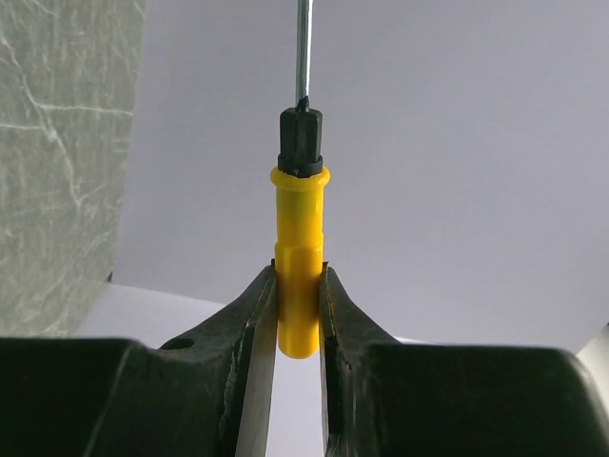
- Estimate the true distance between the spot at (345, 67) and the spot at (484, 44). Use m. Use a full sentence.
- Going straight from the spot at (345, 67) to the spot at (484, 44) covers 0.224 m.
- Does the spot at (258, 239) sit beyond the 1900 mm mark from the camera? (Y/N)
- N
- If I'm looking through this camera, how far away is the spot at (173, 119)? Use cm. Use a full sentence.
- In this image, the depth of the spot at (173, 119) is roughly 65.2 cm.
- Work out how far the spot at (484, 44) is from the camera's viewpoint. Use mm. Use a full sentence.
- The spot at (484, 44) is at a depth of 594 mm.
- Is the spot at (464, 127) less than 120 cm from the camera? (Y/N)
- Y
